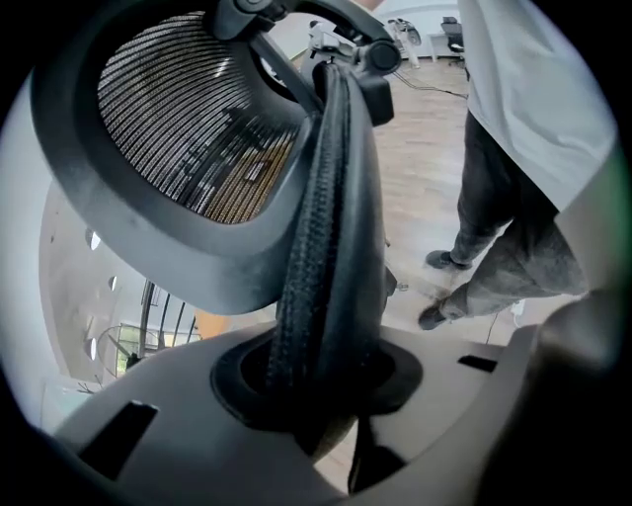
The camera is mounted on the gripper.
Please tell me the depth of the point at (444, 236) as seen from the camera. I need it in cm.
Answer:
Approximately 82.1 centimetres.
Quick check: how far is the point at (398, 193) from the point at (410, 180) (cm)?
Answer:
Approximately 17.1 centimetres.
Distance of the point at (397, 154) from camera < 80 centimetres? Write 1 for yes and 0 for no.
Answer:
0
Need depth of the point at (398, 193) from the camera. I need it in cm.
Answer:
Approximately 110.3 centimetres.
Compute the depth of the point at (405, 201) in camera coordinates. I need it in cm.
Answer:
Approximately 105.0 centimetres.
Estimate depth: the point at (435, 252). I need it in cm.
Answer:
Approximately 82.4 centimetres.
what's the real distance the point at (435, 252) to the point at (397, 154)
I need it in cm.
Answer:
Approximately 104.3 centimetres.
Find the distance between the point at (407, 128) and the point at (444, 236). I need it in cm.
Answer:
Approximately 136.4 centimetres.
